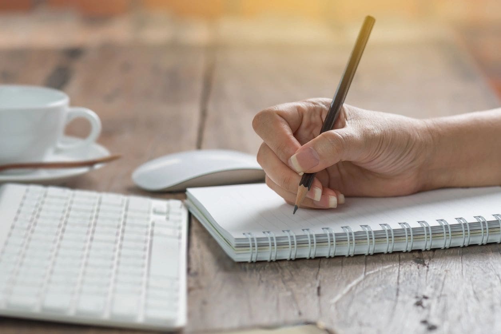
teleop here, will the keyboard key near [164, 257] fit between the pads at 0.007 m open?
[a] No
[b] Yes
a

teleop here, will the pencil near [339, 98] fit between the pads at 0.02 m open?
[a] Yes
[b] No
a

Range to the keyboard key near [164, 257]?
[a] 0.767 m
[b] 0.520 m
b

